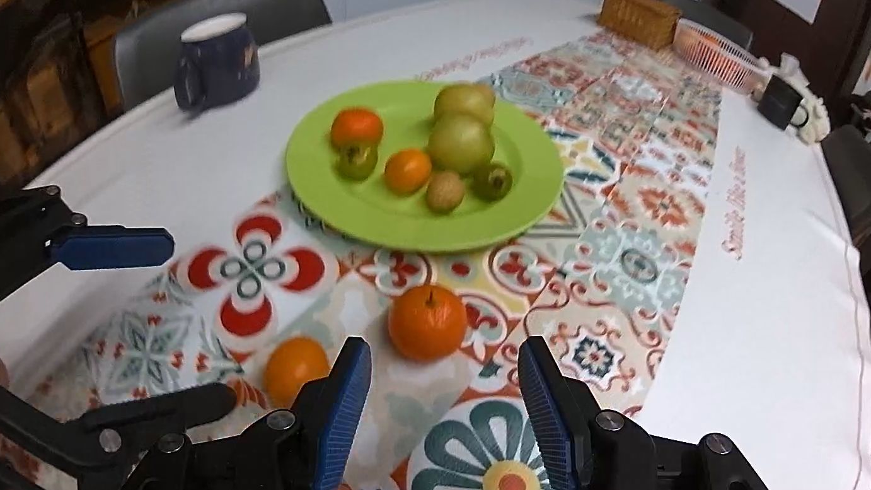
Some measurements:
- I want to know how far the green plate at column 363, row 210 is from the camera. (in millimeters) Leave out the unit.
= 254
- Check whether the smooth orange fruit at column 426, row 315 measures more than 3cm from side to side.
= Yes
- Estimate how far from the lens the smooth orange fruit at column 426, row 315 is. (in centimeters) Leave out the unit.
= 18.5
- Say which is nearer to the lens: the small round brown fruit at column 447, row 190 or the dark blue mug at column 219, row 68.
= small round brown fruit
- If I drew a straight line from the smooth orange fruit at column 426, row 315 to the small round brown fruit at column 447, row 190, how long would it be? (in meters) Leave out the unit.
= 0.102
